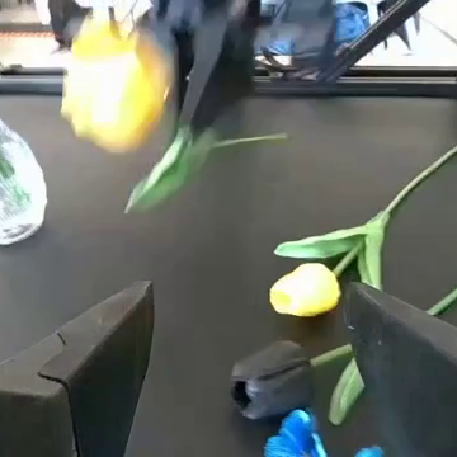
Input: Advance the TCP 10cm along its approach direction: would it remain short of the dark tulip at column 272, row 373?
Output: no
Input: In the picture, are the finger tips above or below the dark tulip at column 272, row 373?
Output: above
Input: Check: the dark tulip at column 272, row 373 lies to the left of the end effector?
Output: no
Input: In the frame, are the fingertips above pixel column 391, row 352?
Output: yes
